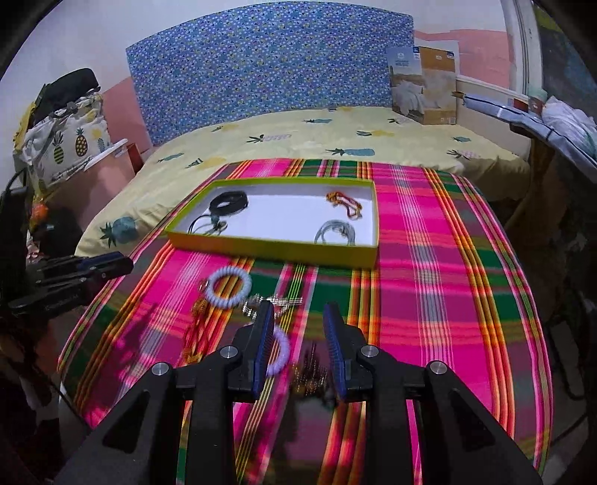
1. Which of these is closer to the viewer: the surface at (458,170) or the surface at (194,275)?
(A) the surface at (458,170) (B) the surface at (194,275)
B
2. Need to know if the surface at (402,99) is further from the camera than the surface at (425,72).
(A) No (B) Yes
B
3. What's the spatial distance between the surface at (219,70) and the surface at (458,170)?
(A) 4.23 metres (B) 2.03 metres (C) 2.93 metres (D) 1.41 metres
D
